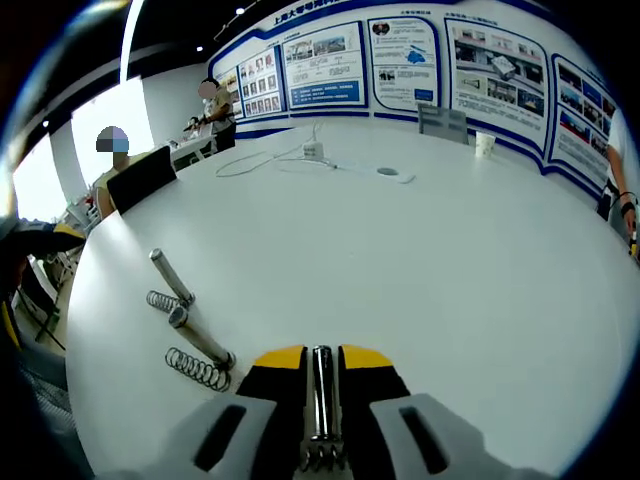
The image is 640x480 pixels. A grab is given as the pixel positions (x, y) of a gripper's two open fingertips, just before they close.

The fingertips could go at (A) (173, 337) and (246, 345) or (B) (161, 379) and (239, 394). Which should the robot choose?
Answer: A

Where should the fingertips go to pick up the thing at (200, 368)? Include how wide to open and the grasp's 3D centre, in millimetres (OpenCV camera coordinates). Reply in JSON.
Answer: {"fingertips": [[176, 344], [239, 348]], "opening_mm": 46, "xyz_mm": [-68, 58, 97]}

